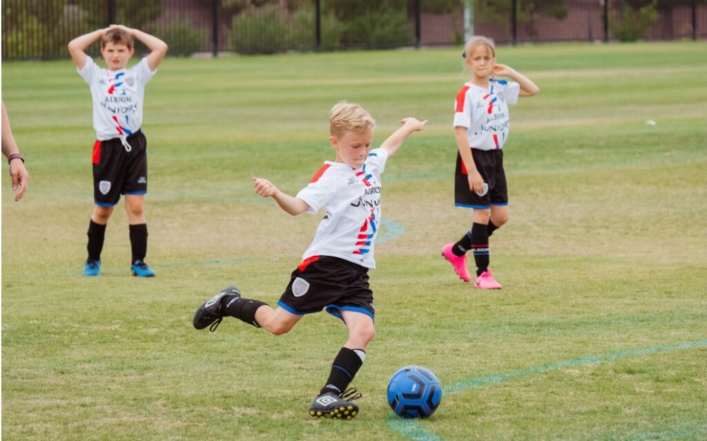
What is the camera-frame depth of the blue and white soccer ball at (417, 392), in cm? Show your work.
Edges: (386, 392), (442, 392)
True size parallel to the image plane ≈ 25.8 cm
Apparent size = 442 - 386 = 56 px
Focal length ≈ 2370 px
Distance from the camera = focal length * true size / apparent size = 2370 * 25.8 / 56 = 1091.9 cm
